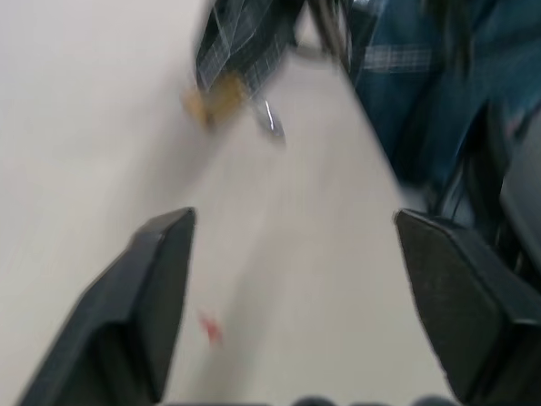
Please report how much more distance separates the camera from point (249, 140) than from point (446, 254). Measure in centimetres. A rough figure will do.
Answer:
18 centimeters
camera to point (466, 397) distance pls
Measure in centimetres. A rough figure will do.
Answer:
7 centimeters
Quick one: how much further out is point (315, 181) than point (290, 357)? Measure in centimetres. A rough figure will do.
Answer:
7 centimeters
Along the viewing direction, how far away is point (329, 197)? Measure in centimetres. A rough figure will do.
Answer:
25 centimeters
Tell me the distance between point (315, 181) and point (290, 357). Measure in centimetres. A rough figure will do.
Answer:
12 centimeters
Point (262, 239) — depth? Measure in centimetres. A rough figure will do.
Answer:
21 centimeters
